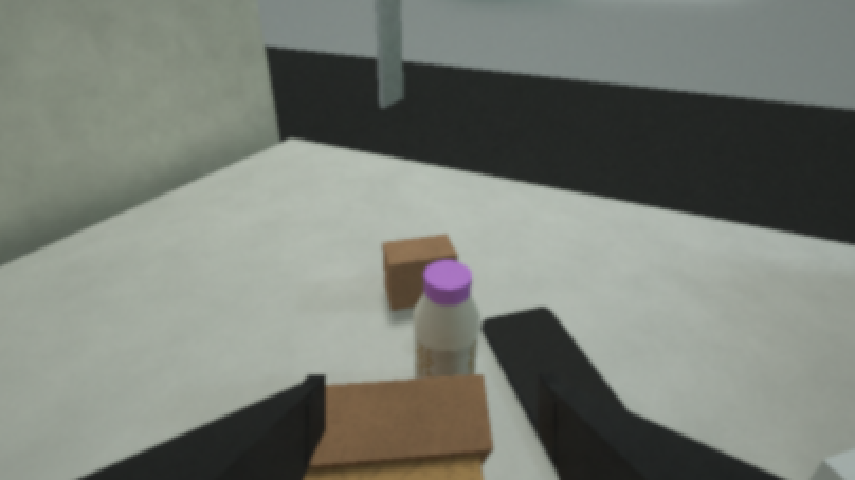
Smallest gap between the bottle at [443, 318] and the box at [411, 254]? 73 millimetres
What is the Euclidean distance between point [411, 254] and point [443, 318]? 126 millimetres
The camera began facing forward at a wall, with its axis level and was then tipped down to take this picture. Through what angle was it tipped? 33°
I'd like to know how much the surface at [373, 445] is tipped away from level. 22°
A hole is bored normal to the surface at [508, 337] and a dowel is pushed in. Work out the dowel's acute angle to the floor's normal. 0°
